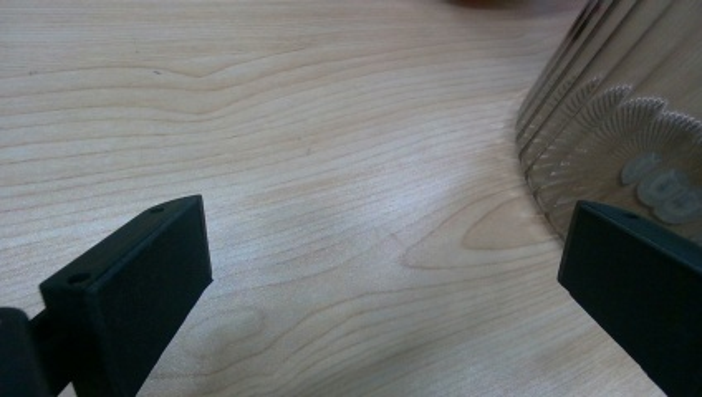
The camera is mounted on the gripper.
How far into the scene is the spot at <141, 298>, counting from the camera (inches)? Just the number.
2.5
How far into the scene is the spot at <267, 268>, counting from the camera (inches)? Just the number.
5.0
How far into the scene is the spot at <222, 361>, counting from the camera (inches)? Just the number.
4.3
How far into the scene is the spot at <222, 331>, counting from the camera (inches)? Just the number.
4.4
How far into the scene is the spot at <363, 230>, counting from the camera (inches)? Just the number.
5.6
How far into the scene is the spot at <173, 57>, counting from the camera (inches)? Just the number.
6.9
